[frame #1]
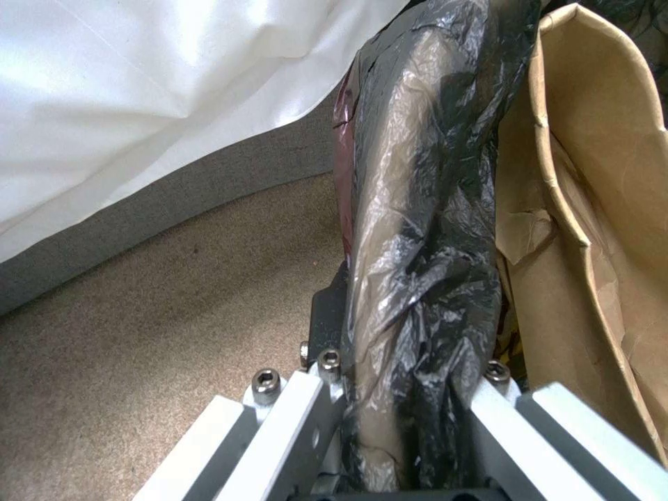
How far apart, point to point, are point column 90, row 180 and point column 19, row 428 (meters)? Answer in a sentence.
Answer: The vector from point column 90, row 180 to point column 19, row 428 has a length of 0.332 metres.
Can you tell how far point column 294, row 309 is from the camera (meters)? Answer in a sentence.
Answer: The picture puts point column 294, row 309 at a depth of 0.460 metres.
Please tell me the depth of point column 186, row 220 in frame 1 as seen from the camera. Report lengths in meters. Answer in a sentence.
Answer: From where the picture was taken, point column 186, row 220 in frame 1 is about 0.525 metres away.
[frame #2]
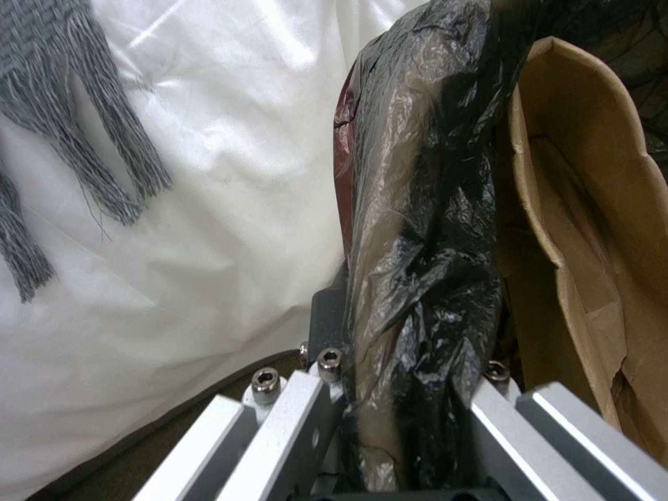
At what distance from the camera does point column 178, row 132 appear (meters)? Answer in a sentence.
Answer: The estimated depth of point column 178, row 132 from the camera is 0.241 metres.
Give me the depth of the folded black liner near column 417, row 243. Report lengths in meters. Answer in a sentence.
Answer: The distance from the camera to the folded black liner near column 417, row 243 comes out to 0.092 metres.
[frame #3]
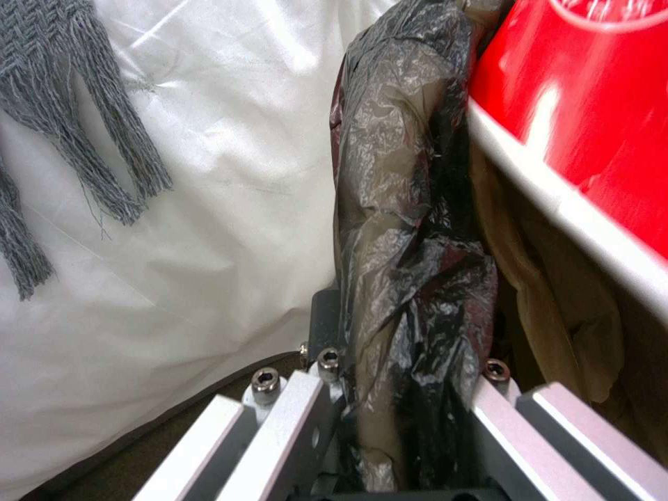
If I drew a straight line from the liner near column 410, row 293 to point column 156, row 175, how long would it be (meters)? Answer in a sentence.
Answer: From the liner near column 410, row 293 to point column 156, row 175 it is 0.215 metres.
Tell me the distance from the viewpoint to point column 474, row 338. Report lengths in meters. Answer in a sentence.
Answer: By my estimate, point column 474, row 338 is 0.090 metres from the camera.
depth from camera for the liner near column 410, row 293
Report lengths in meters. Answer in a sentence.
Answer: The liner near column 410, row 293 has a depth from the camera of 0.091 metres.
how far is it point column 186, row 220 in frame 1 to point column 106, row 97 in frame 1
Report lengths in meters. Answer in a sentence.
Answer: Measured point to point, point column 186, row 220 in frame 1 and point column 106, row 97 in frame 1 are 0.327 metres apart.
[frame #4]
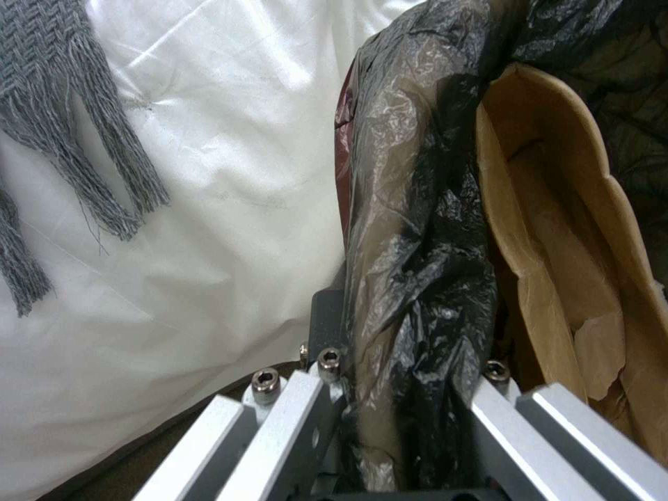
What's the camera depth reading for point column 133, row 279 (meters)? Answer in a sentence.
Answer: The depth of point column 133, row 279 is 0.267 metres.
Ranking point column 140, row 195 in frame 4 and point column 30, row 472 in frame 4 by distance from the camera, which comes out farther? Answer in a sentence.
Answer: Between point column 140, row 195 in frame 4 and point column 30, row 472 in frame 4, the object deeper in the scene is point column 30, row 472 in frame 4.
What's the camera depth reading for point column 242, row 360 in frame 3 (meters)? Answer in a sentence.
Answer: The distance from the camera to point column 242, row 360 in frame 3 comes out to 0.387 metres.
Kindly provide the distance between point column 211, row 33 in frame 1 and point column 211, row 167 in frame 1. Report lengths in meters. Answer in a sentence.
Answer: From point column 211, row 33 in frame 1 to point column 211, row 167 in frame 1 it is 0.292 metres.
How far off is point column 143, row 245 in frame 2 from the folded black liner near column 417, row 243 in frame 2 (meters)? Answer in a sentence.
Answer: The vector from the folded black liner near column 417, row 243 in frame 2 to point column 143, row 245 in frame 2 has a length of 0.238 metres.
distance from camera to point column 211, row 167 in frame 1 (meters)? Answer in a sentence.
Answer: Point column 211, row 167 in frame 1 is at a depth of 0.476 metres.
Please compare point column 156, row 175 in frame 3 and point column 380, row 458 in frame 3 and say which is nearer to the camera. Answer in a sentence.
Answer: In the comparison between point column 156, row 175 in frame 3 and point column 380, row 458 in frame 3, the closer to the camera is point column 380, row 458 in frame 3.
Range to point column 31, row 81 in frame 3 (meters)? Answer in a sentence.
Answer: From the lens, point column 31, row 81 in frame 3 is about 0.207 metres away.
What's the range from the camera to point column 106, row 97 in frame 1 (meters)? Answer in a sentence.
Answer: Along the camera's viewing axis, point column 106, row 97 in frame 1 is 0.211 metres out.
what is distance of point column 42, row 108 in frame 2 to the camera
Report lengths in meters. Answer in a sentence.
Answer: By my estimate, point column 42, row 108 in frame 2 is 0.212 metres from the camera.
